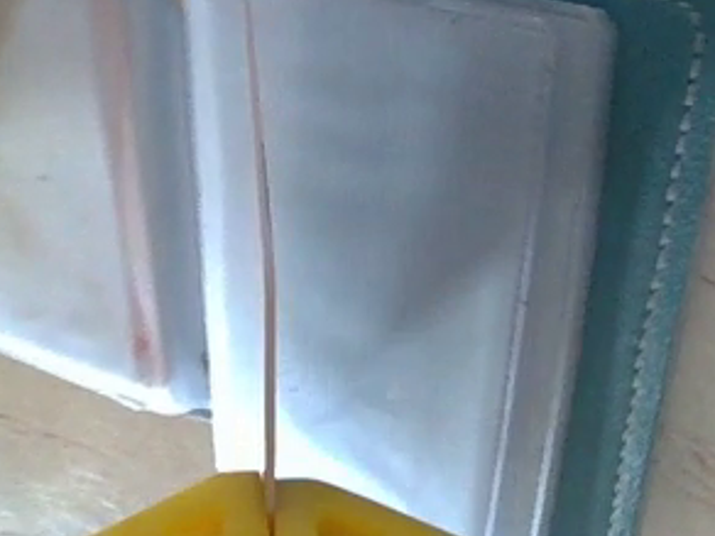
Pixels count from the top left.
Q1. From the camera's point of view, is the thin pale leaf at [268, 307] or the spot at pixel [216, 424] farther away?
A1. The spot at pixel [216, 424] sits farther back.

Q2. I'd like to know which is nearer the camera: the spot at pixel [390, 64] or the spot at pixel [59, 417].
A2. The nearer one is the spot at pixel [390, 64].

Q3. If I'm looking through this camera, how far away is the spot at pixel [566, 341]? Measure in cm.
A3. I'd say 15 centimeters.

